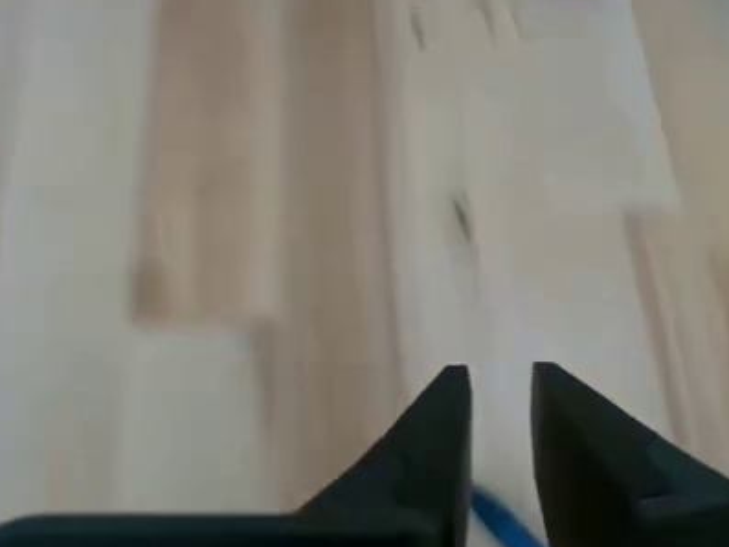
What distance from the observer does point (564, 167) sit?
201 millimetres

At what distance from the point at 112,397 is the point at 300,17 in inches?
5.86

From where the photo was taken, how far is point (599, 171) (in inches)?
7.88

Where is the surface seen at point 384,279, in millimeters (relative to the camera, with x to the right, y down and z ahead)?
(7, 2, 191)

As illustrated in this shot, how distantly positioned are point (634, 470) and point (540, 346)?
0.123 metres

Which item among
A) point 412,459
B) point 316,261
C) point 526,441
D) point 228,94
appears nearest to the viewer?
point 412,459

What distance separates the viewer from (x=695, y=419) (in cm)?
16.9

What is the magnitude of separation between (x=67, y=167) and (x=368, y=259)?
10.7cm

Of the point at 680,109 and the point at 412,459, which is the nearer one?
the point at 412,459

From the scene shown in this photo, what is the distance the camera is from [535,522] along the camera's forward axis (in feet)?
0.535

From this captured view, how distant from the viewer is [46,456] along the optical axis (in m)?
0.180

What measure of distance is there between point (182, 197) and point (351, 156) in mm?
57

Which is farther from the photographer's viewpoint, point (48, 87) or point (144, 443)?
point (48, 87)

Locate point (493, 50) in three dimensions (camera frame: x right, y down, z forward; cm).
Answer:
(4.8, -8.3, 22.0)

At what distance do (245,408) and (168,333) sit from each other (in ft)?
0.112

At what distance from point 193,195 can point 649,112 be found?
162mm

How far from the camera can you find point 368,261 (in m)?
0.194

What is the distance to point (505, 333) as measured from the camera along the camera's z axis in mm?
183

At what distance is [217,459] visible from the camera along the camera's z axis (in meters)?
0.176

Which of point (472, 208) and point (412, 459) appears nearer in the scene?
point (412, 459)

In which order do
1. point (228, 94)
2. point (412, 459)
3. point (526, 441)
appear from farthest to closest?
point (228, 94) → point (526, 441) → point (412, 459)

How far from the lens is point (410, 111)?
0.213 m

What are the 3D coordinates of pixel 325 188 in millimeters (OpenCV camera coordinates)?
(-12, -28, 204)
